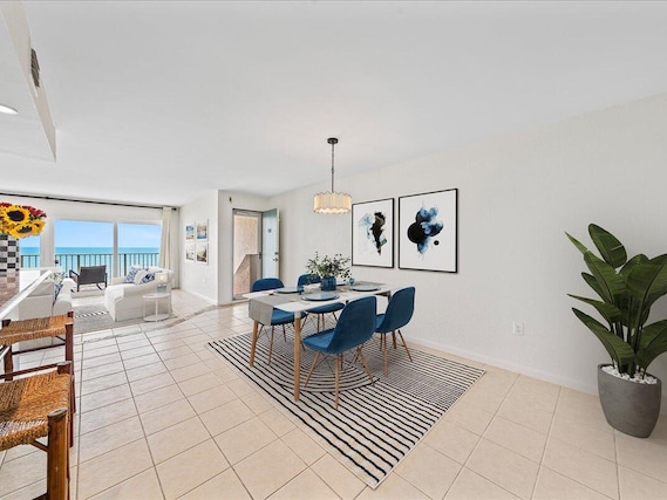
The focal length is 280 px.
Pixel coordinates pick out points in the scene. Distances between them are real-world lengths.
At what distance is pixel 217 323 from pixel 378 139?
3.62 meters

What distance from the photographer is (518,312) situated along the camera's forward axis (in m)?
2.64

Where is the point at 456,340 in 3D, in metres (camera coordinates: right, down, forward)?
(1.42, 1.04, 3.11)

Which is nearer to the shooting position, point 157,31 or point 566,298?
point 157,31

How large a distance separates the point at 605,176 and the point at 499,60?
1436mm

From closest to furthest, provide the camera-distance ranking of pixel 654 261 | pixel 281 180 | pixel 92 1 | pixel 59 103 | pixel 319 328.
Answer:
pixel 92 1 < pixel 654 261 < pixel 59 103 < pixel 319 328 < pixel 281 180

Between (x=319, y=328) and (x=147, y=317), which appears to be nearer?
(x=319, y=328)

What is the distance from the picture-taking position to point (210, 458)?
66.3 inches

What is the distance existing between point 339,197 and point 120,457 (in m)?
2.61

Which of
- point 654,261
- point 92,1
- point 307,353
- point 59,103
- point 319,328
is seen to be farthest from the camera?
point 319,328

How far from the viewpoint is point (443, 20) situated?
1.39 meters

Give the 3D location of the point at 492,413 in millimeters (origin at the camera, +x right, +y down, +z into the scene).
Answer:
(1211, 1242, 2040)

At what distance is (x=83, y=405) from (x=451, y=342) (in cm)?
345

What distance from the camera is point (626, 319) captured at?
1.77 m

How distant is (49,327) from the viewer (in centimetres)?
192

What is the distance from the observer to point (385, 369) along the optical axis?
8.78ft

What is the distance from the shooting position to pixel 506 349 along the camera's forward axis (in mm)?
2718

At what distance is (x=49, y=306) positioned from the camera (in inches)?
143

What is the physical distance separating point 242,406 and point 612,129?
3.71 metres

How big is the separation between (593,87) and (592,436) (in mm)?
2414

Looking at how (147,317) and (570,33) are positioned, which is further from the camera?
(147,317)

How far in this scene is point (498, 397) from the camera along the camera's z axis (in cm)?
224

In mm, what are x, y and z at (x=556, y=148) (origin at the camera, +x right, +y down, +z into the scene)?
(2020, -922, 2418)
